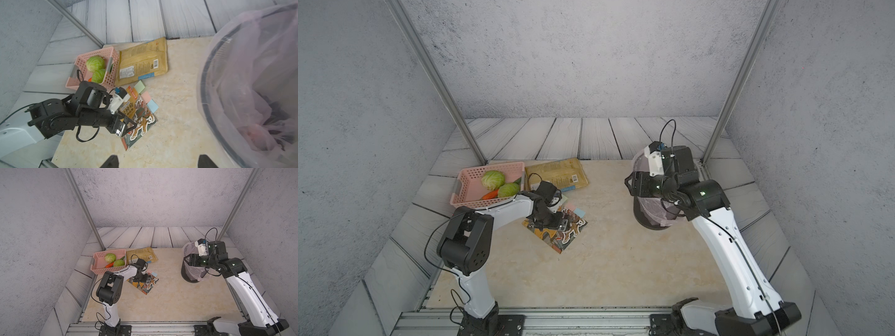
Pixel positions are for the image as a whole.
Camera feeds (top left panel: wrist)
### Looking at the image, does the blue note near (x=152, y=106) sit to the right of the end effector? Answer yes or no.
No.

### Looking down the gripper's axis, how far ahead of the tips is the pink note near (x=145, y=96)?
0.385 meters.

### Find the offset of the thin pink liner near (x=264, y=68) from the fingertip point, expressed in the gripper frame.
Right: 0.208 meters, then up: 0.015 meters, then forward: 0.162 meters.

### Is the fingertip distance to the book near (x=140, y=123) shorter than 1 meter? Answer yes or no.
Yes.

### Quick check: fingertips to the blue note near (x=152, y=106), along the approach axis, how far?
0.345 meters.

